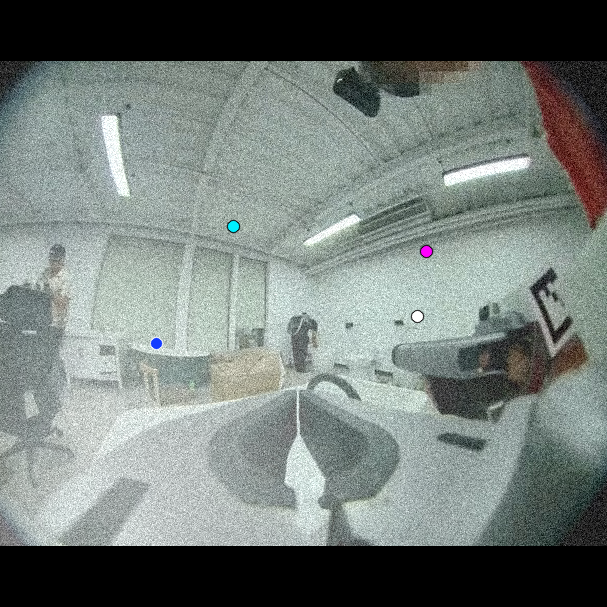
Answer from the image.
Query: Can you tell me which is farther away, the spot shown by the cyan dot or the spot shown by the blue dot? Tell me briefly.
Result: Probably the spot shown by the cyan dot.
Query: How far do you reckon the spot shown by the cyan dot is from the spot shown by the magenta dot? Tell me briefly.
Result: Best guess: 3.71 m.
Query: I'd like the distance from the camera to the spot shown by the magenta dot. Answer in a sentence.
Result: I'd estimate 2.45 m.
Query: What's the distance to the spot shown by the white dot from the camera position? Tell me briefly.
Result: 2.52 m or so.
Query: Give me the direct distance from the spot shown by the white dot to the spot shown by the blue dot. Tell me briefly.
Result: Roughly 4.74 m in a straight line.
